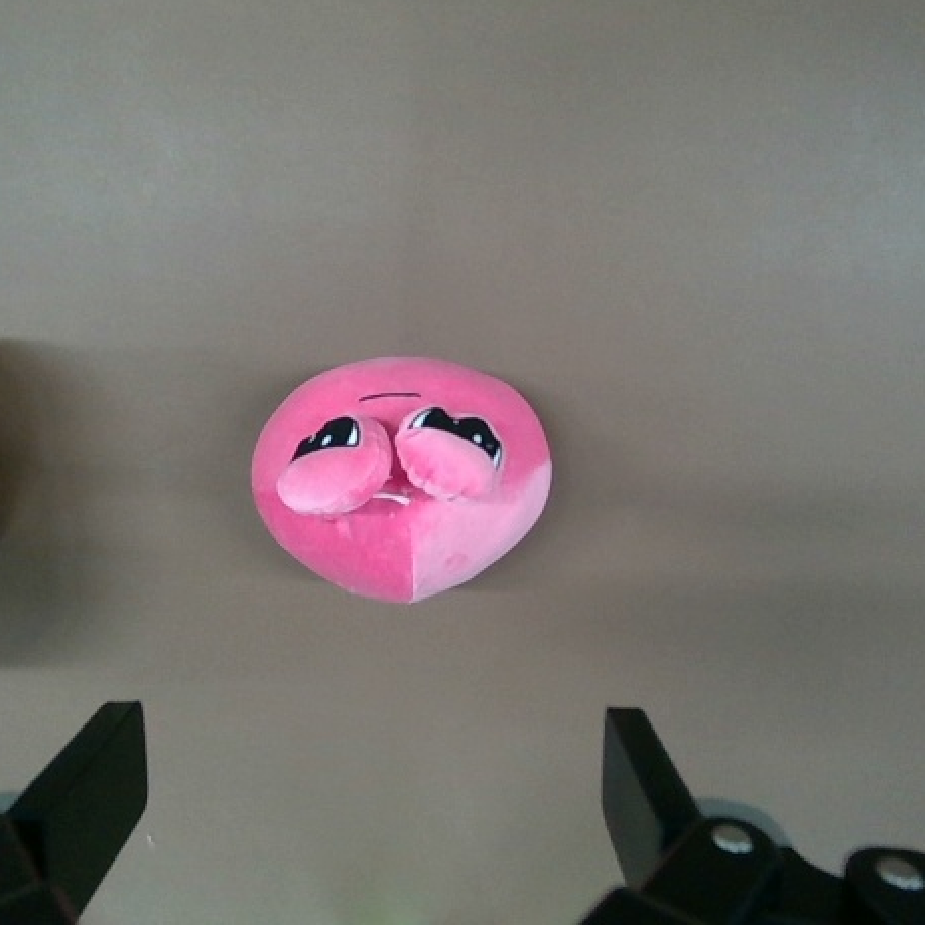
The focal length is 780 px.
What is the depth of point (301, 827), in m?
0.625
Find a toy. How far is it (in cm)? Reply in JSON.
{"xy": [400, 472], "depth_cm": 40.3}
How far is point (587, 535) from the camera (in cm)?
57.2
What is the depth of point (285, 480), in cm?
38.5
